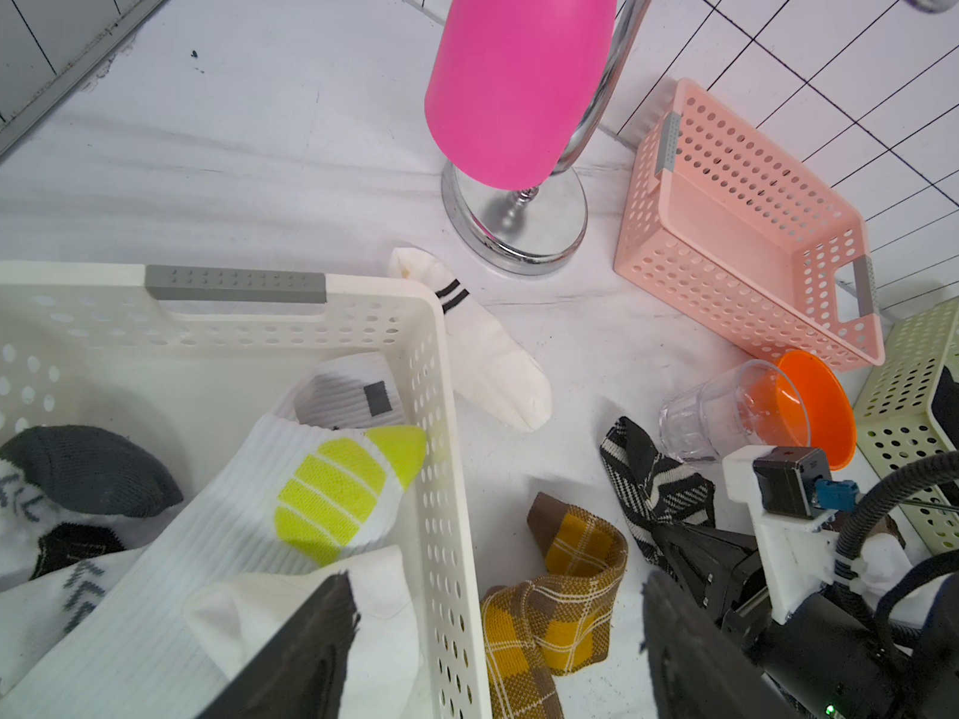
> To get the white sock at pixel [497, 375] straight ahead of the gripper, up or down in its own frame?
For pointing at the white sock at pixel [497, 375], the required vertical shift in the end effector's frame is down.
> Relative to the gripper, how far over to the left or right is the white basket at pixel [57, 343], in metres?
From here, 0.219 metres to the left.
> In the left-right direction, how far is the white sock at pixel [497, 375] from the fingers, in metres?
Just about 0.012 metres to the right.
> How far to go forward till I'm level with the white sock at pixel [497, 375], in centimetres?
Looks like 21.6 centimetres.
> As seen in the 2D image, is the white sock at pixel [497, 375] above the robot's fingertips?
Yes.
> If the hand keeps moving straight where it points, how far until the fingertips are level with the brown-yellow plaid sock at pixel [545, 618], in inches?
Approx. 3.4 inches.
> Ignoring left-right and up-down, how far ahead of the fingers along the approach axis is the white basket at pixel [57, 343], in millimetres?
It's 127 millimetres.
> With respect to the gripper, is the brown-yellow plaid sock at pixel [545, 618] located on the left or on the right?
Right, as far as I can tell.
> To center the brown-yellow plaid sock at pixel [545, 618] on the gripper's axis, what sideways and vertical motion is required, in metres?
It's 0.036 metres to the right and 0.145 metres down in the gripper's frame.
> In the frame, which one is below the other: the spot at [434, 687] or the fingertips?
The spot at [434, 687] appears below the fingertips in the frame.
